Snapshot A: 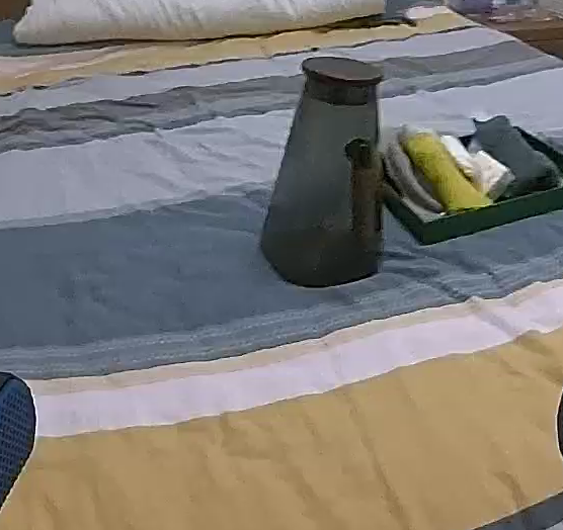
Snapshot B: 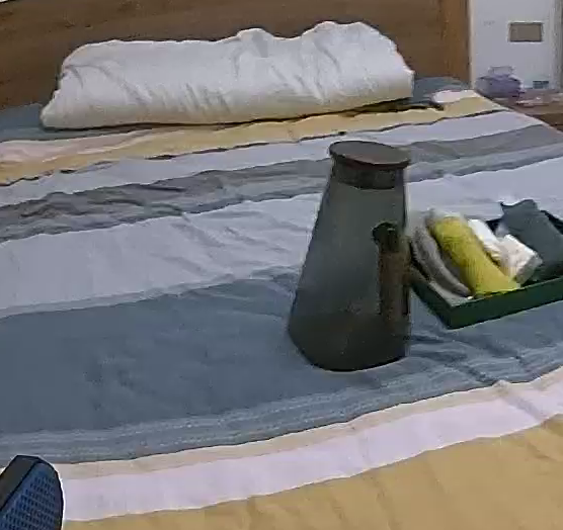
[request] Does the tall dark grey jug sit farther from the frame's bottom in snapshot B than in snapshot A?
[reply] no
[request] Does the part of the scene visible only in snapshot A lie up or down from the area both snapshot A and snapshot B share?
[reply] down
